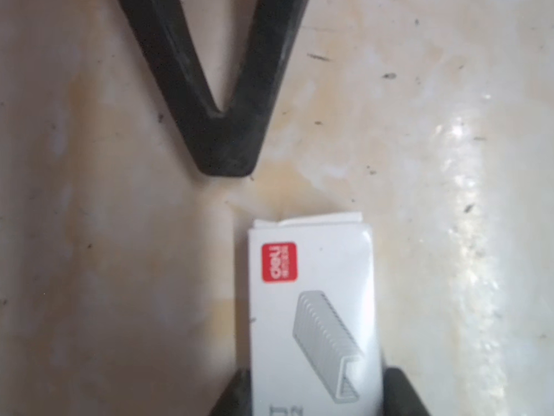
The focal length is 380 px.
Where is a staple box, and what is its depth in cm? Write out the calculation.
Location: (311, 311)
Opposite edges: (251, 360), (380, 355)
Size in the image = √((380 − 251)² + (360 − 355)²) = 129 px
Real size ≈ 2.9 cm
Depth = focal length × real size ÷ size in the image = 380 × 2.9 ÷ 129 = 8.5 cm
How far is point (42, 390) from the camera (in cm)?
10.0
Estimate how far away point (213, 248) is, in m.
0.105
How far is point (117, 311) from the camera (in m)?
0.103
